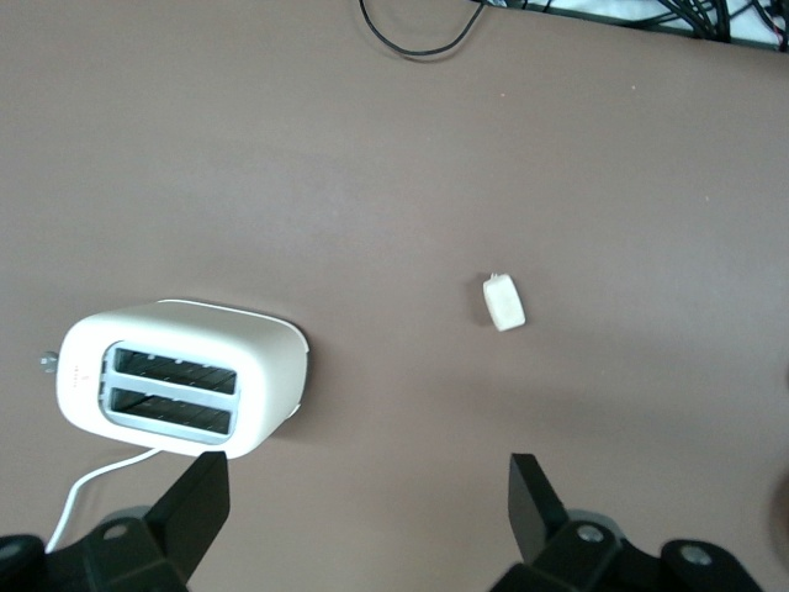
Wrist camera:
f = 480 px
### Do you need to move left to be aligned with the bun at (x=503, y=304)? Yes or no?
no

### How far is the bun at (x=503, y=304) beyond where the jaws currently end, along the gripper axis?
It's 15.8 in.

